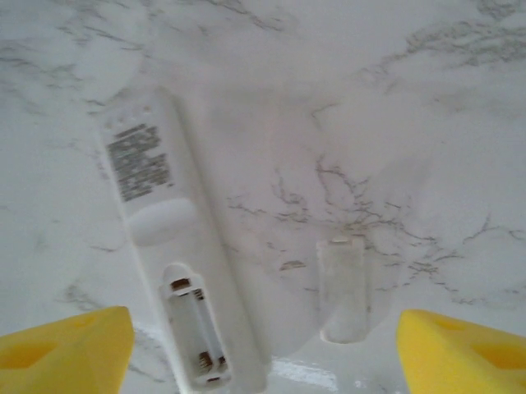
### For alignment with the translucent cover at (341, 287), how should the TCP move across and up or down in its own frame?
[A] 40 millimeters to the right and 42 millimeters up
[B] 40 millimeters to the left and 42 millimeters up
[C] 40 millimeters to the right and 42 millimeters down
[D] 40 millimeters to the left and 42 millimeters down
[C]

